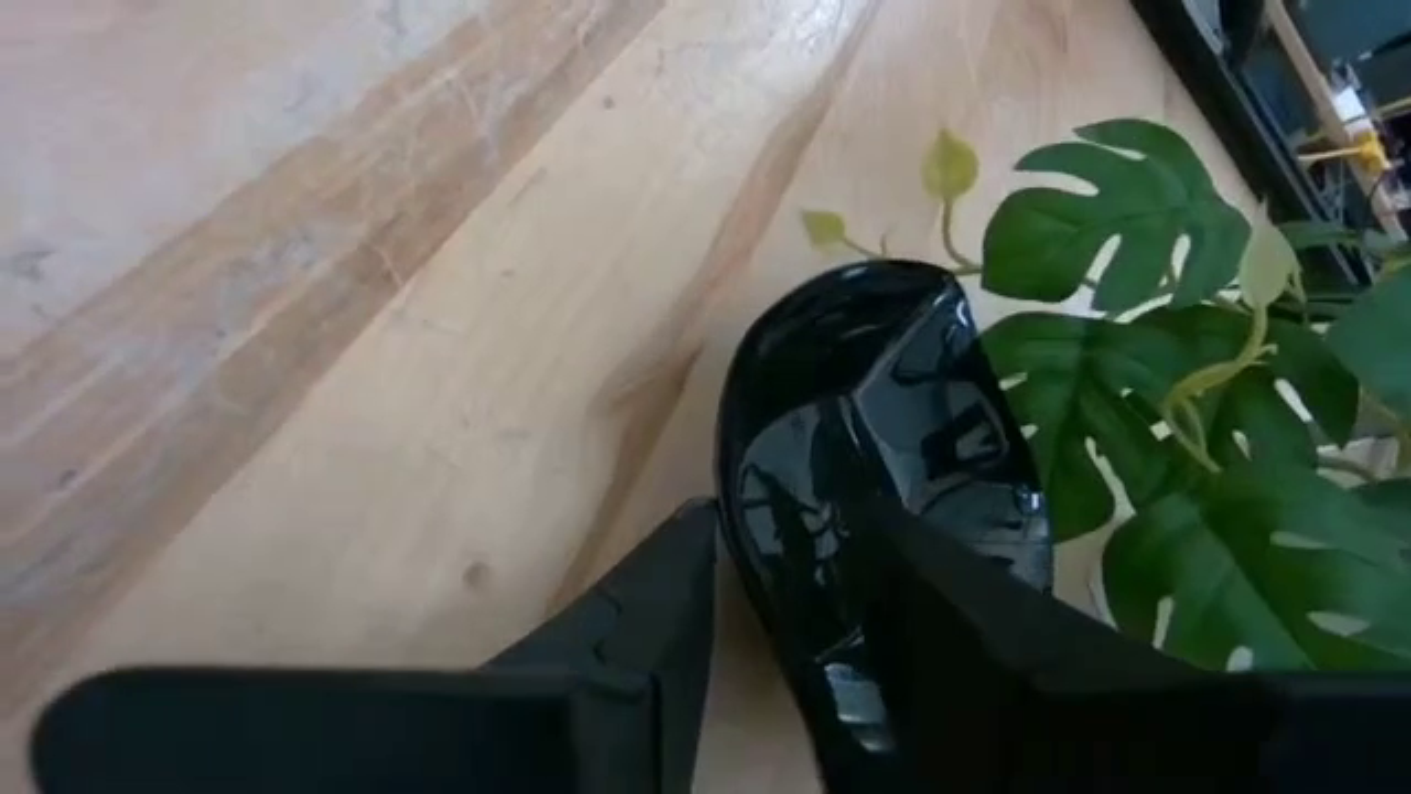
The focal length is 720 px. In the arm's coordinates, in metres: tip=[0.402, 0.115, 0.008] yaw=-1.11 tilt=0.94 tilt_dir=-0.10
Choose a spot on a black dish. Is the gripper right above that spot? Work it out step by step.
Black dish: at (885, 462)
Going straight down, the gripper lands at: (778, 522)
Gap right in the picture ≈ 0.014 m
Gap up in the picture ≈ 0.010 m
Picture right, in the arm's axes = (cos(yaw), sin(yaw)) = (cos(-1.11), sin(-1.11)) = (0.445, -0.896)
Picture up, in the arm's axes = (-sin(yaw), cos(yaw)) = (0.896, 0.445)
Move = gap right × picture right + gap up × picture up = 0.014 × (0.445, -0.896) + 0.010 × (0.896, 0.445) = (0.015, -0.008) m
Goal = tip + move = (0.402, 0.115) + (0.015, -0.008) = (0.417, 0.107) m
Distance to move = √(0.015² + (-0.008)²) = 0.017 m
Lined up (within 0.02 m)? 0.017 < 0.02, so yes
